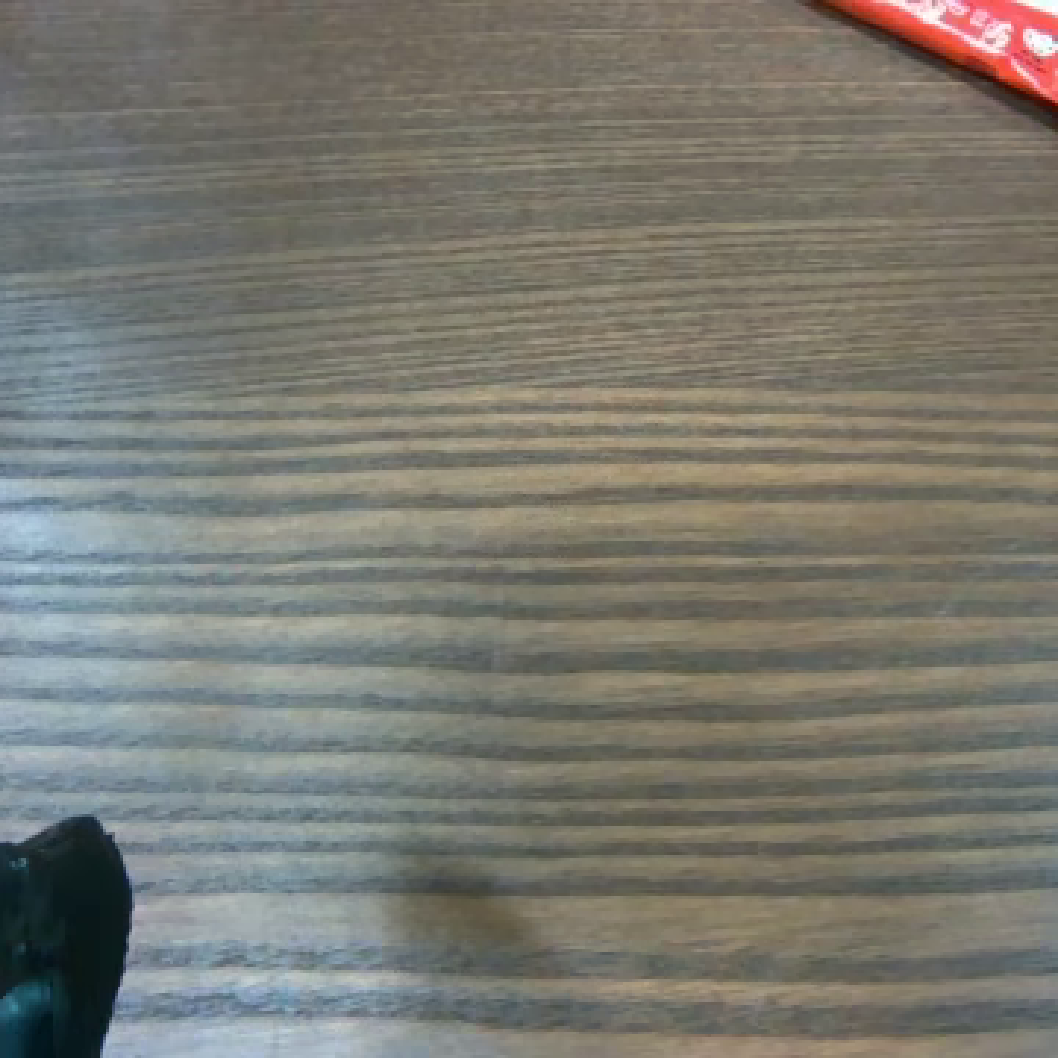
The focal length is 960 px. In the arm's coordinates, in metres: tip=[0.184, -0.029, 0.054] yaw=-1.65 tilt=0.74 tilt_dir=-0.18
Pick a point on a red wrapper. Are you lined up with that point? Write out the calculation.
Red wrapper: at (1053, 45)
Going straight down, the gripper lands at: (625, 842)
Error right in the image ~ 0.088 m
Error up in the image ~ 0.164 m
Image right, in the arm's axes = (cos(yaw), sin(yaw)) = (cos(-1.65), sin(-1.65)) = (-0.079, -0.997)
Image up, in the arm's axes = (-sin(yaw), cos(yaw)) = (0.997, -0.079)
Move = error right * image right + error up * image up = 0.088 * (-0.079, -0.997) + 0.164 * (0.997, -0.079) = (0.157, -0.101) m
Target = tip + move = (0.184, -0.029) + (0.157, -0.101) = (0.341, -0.130) m
Distance to move = sqrt(0.157**2 + (-0.101)**2) = 0.187 m
Lined up (within 0.02 m)? 0.187 >= 0.02, so no
